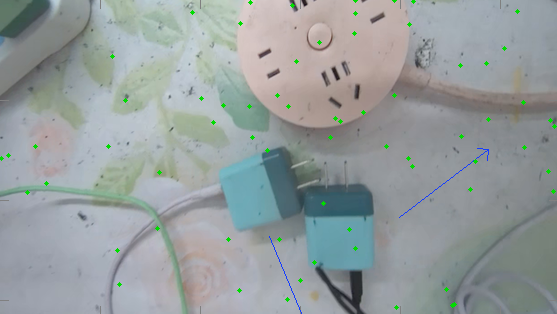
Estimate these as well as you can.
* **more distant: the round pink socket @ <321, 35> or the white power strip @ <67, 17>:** the white power strip
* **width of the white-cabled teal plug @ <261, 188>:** 1.9 inches
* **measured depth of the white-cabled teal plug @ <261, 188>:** 7.5 inches
